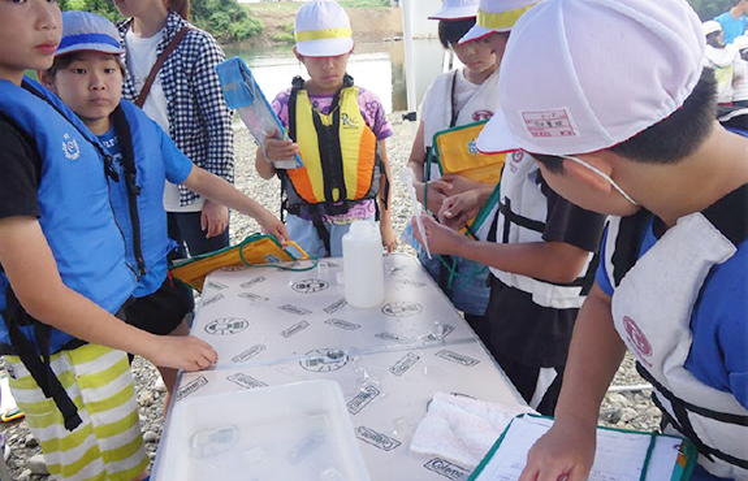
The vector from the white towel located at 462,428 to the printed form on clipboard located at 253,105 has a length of 123 centimeters.
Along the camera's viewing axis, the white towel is 124 centimeters out.
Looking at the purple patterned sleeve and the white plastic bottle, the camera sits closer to the white plastic bottle.
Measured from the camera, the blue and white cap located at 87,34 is 173 centimeters away.
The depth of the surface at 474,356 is 146 centimeters.
